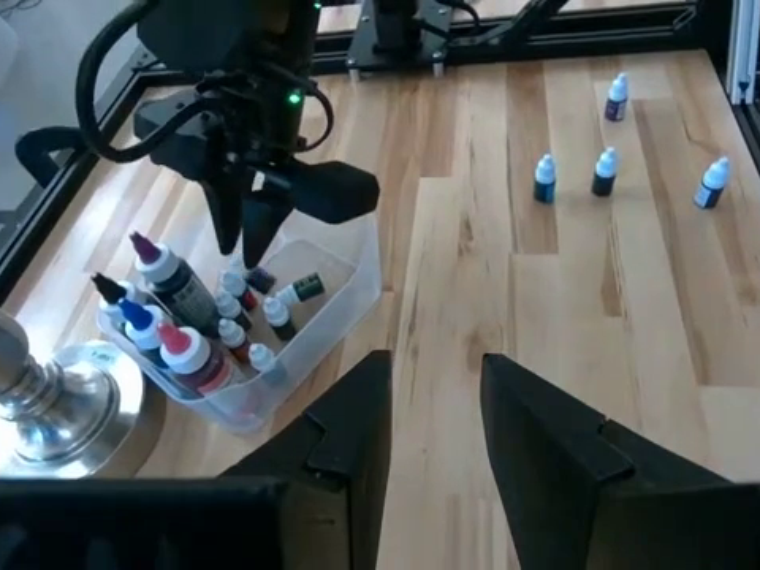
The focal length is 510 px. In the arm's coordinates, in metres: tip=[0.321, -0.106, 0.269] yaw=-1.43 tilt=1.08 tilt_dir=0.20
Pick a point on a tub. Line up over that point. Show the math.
Tub: at (338, 298)
Spot straight below the gripper: below the picture
Gap right in the picture ≈ -0.081 m
Gap up in the picture ≈ 0.206 m
Picture right, in the arm's axes = (cos(yaw), sin(yaw)) = (cos(-1.43), sin(-1.43)) = (0.140, -0.990)
Picture up, in the arm's axes = (-sin(yaw), cos(yaw)) = (0.990, 0.140)
Move = gap right * picture right + gap up * picture up = -0.081 * (0.140, -0.990) + 0.206 * (0.990, 0.140) = (0.193, 0.109) m
Target = tip + move = (0.321, -0.106) + (0.193, 0.109) = (0.514, 0.003) m
Distance to move = sqrt(0.193^2 + 0.109^2) = 0.222 m
Already lined up (within 0.02 m)? 0.222 >= 0.02, so no
